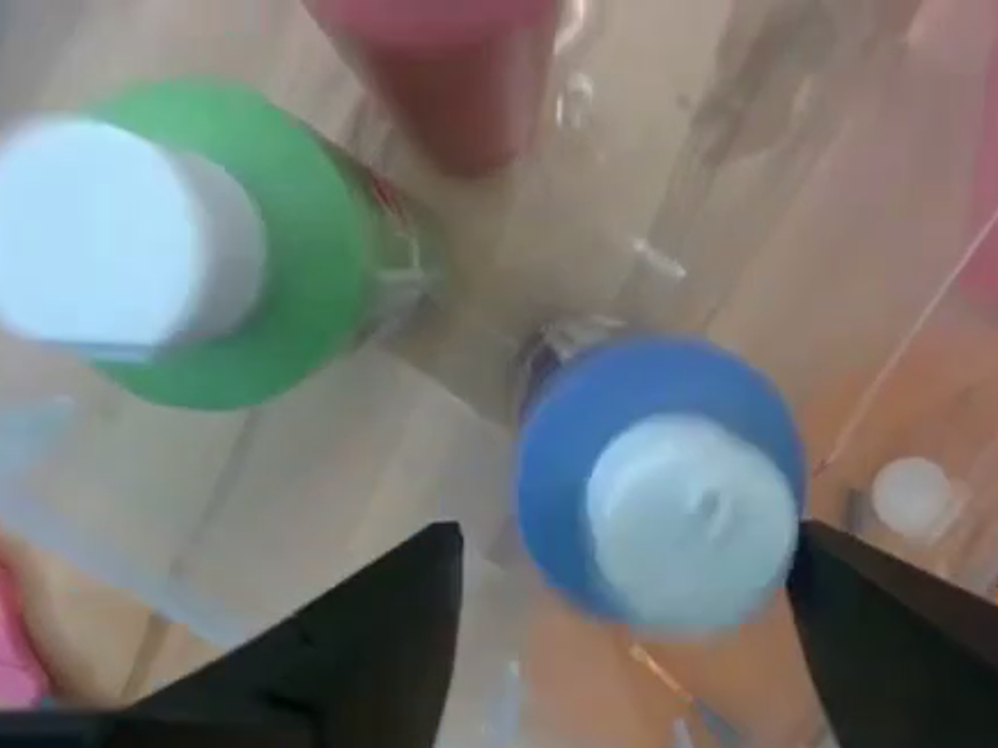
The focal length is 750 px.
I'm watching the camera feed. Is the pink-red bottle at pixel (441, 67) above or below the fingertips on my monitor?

In the shot, the pink-red bottle at pixel (441, 67) is above the fingertips.

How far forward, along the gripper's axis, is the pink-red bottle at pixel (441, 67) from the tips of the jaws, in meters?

Looking down the gripper's axis, the fingertips are behind the pink-red bottle at pixel (441, 67) by 0.029 m.

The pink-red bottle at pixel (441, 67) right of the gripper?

Nope

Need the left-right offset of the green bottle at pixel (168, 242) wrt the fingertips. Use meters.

The lateral move that lines the hand up with the green bottle at pixel (168, 242) is 0.053 m to the left.

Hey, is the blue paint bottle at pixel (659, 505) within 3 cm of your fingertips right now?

Yep

